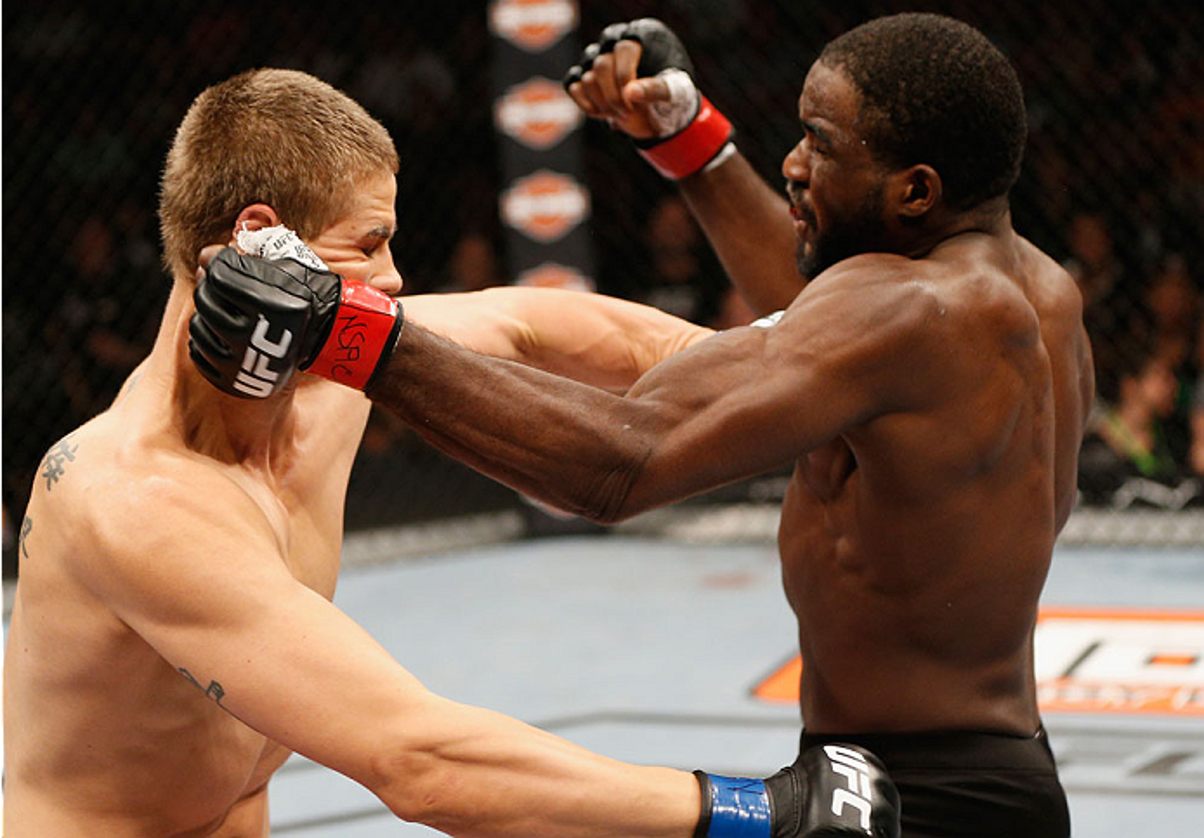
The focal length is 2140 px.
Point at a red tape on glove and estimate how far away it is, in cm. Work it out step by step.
Location: (358, 335)
Opposite edges: (337, 382), (379, 292)
Size in pixels = sqrt((379 - 337)^2 + (382 - 292)^2) = 99 px
Physical size ≈ 9.4 cm
Distance from the camera = focal length * physical size / size in pixels = 2140 * 9.4 / 99 = 203.2 cm
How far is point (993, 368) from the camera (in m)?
2.12
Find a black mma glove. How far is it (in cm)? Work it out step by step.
Location: (287, 325)
Opposite edges: (191, 320), (399, 332)
Size in pixels = sqrt((399 - 191)^2 + (332 - 320)^2) = 208 px
Physical size ≈ 19.2 cm
Distance from the camera = focal length * physical size / size in pixels = 2140 * 19.2 / 208 = 197.5 cm
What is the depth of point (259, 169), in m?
2.09
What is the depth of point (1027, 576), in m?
2.23
